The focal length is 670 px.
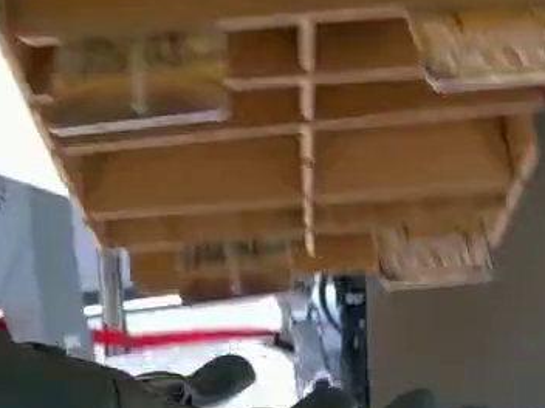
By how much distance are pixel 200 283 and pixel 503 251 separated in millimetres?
225

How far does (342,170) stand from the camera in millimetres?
322

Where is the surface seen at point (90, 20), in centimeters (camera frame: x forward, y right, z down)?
(23.4, -6.0, -6.1)

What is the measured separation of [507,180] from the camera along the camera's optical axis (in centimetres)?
31.9

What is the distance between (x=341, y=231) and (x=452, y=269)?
0.059 meters

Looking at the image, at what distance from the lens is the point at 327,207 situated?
340mm

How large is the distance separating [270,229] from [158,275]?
2.54 inches

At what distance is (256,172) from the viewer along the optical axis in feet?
1.055

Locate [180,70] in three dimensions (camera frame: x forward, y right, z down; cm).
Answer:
(22.3, -2.9, -4.3)

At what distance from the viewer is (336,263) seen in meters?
0.362

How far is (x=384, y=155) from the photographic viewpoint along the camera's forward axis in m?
0.325

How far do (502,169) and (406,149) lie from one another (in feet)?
0.158

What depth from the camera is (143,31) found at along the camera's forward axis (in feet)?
0.765

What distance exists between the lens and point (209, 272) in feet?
1.085

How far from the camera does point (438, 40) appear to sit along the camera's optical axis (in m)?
0.222

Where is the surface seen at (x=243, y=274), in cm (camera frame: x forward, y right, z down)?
(32.9, -1.3, 3.5)
